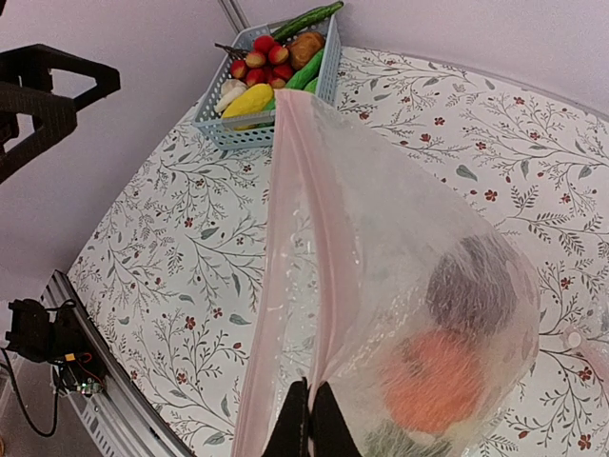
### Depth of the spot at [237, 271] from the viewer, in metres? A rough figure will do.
0.42 m.

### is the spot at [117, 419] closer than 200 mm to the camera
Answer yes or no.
No.

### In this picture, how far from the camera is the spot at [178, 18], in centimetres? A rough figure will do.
58 cm.

